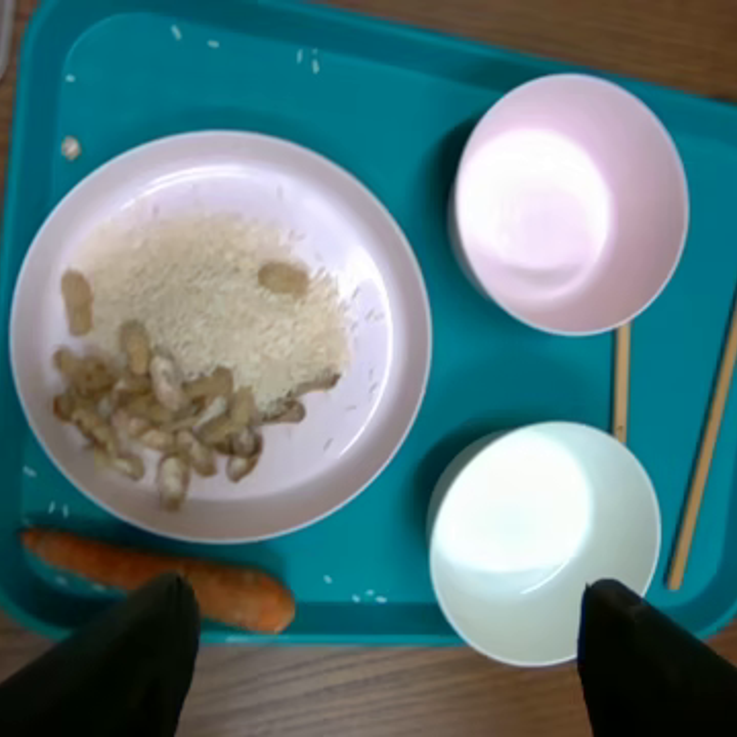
Lining up with the round plate at pixel (250, 175) — what's the left/right and up/down move for the gripper, in millimetres?
Answer: Left 65 mm, up 18 mm
Is the pale-pink bowl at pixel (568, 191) sitting left or right of the fingertips?
Answer: Right
Relative to the hand, does the orange carrot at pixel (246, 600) fall on the left or right?
Answer: Left
What left-right shift would put the TCP in line with the teal tray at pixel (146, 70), in millimetres?
Answer: Left 112 mm
Would a 130 mm advance of the TCP along its approach vector fall short of the pale-pink bowl? Return a boolean.
Answer: True
At what distance from the camera does the teal tray appear, in millimetres?
Answer: 302 mm
